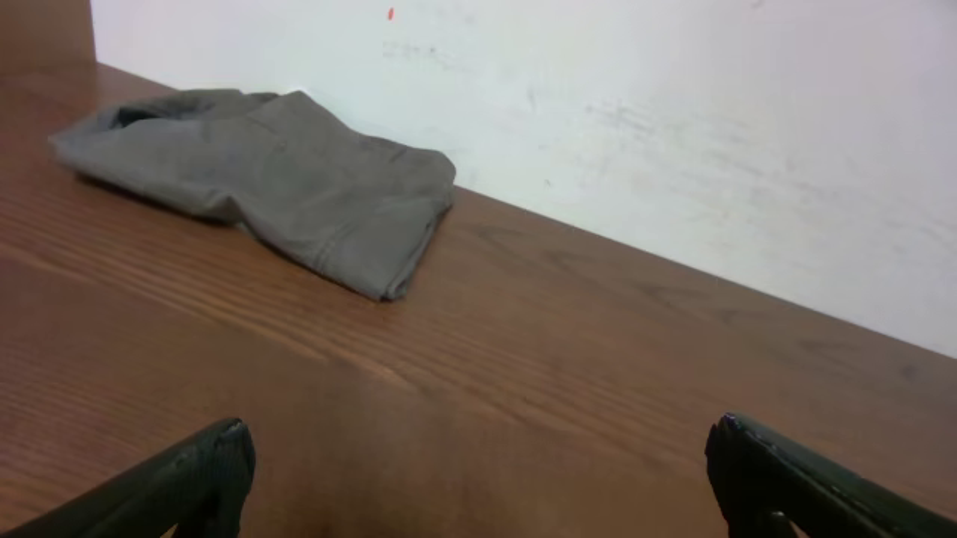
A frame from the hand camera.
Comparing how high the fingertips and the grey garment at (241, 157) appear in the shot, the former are lower.
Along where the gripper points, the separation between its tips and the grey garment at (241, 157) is 353 mm.
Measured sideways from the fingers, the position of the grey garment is 211 mm to the left.
